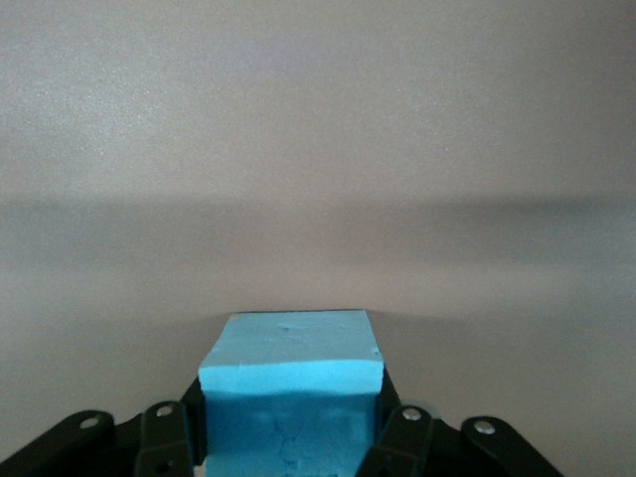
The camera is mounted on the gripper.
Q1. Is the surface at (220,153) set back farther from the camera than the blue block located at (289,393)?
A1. yes

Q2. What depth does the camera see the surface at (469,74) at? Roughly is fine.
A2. 16 centimetres

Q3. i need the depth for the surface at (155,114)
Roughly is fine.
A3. 16 centimetres

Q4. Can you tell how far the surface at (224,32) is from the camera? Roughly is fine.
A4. 15 centimetres

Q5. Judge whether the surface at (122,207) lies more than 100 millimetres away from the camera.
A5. yes

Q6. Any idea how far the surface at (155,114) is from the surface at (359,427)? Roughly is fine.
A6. 14 centimetres

